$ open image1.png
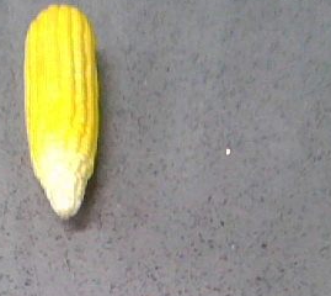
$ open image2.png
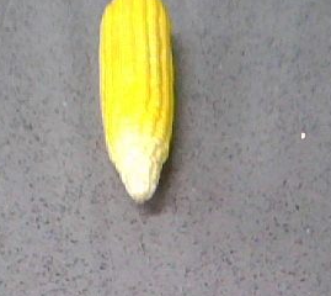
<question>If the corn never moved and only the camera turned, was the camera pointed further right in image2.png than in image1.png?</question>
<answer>no</answer>
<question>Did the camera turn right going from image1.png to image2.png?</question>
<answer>no</answer>
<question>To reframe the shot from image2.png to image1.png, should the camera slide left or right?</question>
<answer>right</answer>
